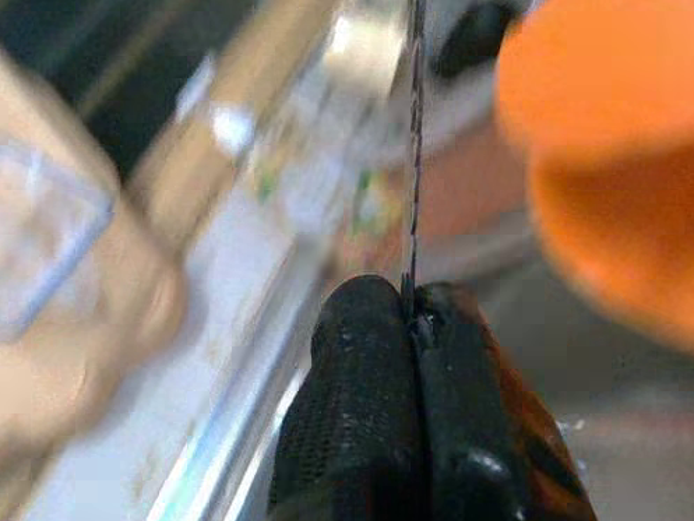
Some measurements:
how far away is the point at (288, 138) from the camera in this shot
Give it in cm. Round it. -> 42 cm from the camera.
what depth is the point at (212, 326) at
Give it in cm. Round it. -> Its depth is about 49 cm.
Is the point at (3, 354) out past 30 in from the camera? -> Nope.
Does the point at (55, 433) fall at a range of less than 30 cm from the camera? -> Nope.
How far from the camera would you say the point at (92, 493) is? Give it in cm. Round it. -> About 42 cm.
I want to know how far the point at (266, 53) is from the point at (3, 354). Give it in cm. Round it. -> Around 38 cm, point to point.
